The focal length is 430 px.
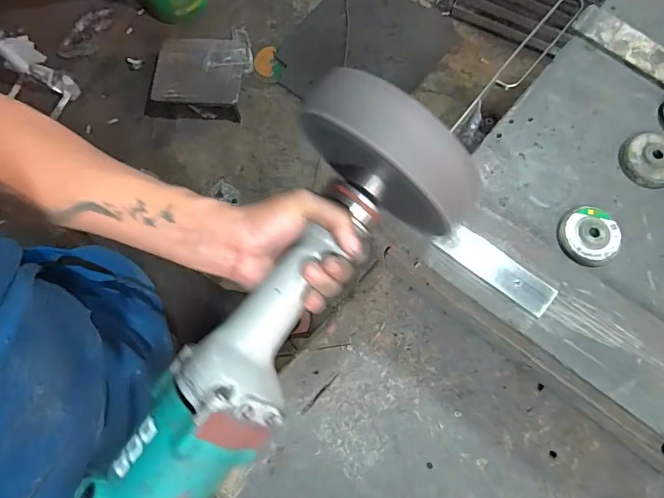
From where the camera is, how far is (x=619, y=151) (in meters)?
0.63

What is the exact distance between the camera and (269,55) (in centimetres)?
184.7

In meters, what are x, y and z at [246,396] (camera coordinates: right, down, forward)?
(-0.064, 0.112, 0.321)

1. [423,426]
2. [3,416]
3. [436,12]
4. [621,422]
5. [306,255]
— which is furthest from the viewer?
[436,12]

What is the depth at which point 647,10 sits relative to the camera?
0.71 meters

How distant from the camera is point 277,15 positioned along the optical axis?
192.9cm

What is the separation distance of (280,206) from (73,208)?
0.16 m

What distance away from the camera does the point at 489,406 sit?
0.54 m

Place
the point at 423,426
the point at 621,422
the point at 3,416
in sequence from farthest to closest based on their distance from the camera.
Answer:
1. the point at 423,426
2. the point at 621,422
3. the point at 3,416

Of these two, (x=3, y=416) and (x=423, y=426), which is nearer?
(x=3, y=416)

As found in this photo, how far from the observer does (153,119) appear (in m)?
1.80

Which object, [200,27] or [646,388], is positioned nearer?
[646,388]

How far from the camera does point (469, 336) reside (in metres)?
0.56

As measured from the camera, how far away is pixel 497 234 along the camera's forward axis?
444 mm

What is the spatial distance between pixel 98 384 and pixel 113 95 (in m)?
1.75

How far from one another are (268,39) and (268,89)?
11.17 inches

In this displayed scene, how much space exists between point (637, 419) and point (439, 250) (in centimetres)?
24.6

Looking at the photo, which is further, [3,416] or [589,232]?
[589,232]

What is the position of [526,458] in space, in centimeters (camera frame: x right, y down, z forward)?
(24.2, 26.1, 51.2)

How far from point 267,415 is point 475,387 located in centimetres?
32.0

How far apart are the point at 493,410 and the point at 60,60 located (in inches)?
85.88

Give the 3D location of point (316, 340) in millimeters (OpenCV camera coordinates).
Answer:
(-20, 125, 576)

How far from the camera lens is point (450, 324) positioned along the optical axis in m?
0.57
